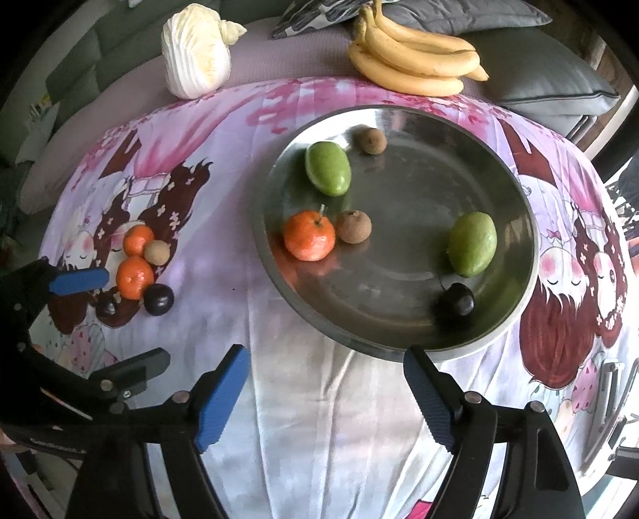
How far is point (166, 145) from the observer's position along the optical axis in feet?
0.821

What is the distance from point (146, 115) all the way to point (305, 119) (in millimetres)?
352

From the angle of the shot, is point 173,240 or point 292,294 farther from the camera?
point 173,240

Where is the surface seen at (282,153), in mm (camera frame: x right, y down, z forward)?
(-36, -110, 188)

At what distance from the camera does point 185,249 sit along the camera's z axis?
0.671 ft

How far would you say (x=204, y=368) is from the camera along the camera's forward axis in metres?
0.173

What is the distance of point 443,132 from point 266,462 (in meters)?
0.343

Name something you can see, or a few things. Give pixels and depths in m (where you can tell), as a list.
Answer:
- cabbage (195,52)
- tray (511,181): 0.167 m

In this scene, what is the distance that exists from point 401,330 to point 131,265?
0.785 ft

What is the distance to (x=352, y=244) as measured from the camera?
0.192 metres

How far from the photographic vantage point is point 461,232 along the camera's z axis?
159mm

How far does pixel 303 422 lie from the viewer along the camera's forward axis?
0.516 ft

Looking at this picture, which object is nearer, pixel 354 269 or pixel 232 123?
pixel 354 269

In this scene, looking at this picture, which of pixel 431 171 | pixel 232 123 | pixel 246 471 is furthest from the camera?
pixel 232 123

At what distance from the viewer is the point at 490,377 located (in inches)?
6.06

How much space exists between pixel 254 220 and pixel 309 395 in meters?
0.133

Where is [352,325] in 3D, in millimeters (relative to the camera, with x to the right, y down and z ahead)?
(19, 29, 162)

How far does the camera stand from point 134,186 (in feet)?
0.766
